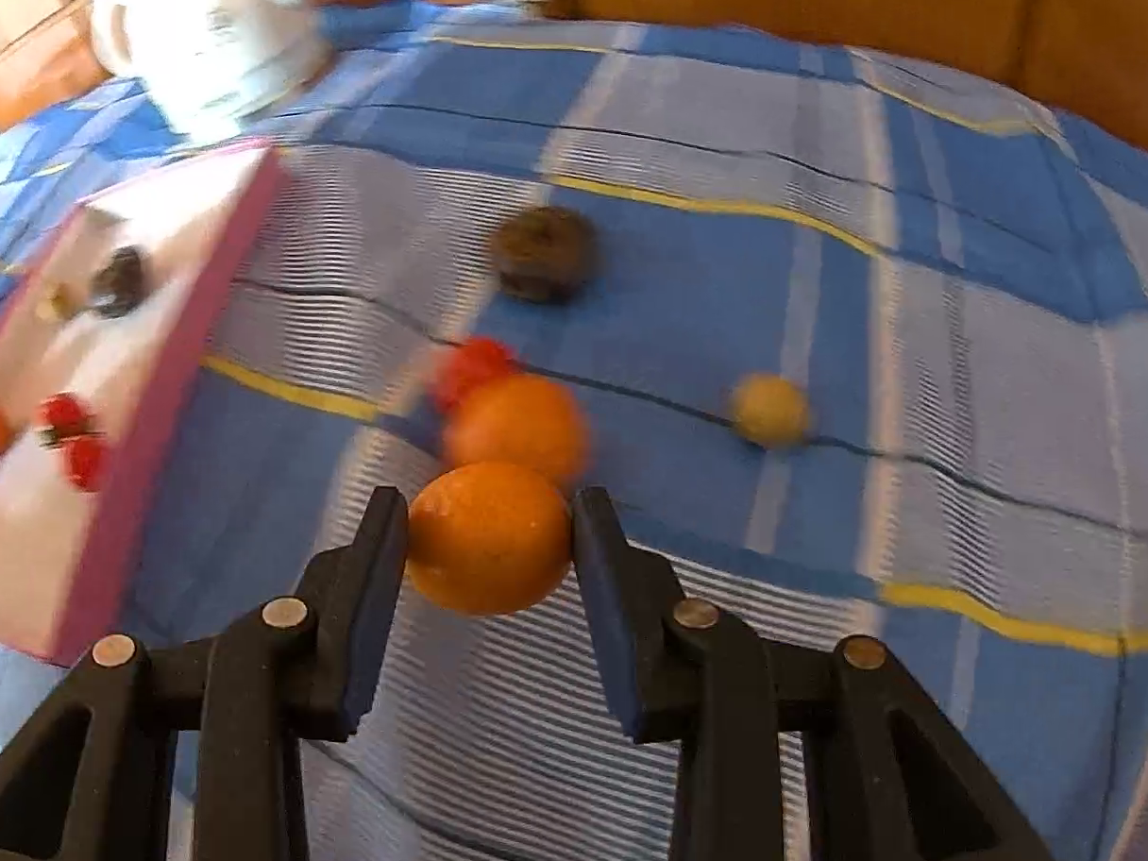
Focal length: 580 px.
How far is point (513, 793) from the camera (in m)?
0.12
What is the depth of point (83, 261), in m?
0.35
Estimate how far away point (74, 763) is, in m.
0.04
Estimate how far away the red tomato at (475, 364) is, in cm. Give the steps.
True size ≈ 3.1 cm
Edge pixels: (431, 393), (505, 346)
Apparent size = √((505 − 431)² + (393 − 346)²) = 88 px
Distance from the camera = focal length × true size / apparent size = 580 × 3.1 / 88 = 20.4 cm
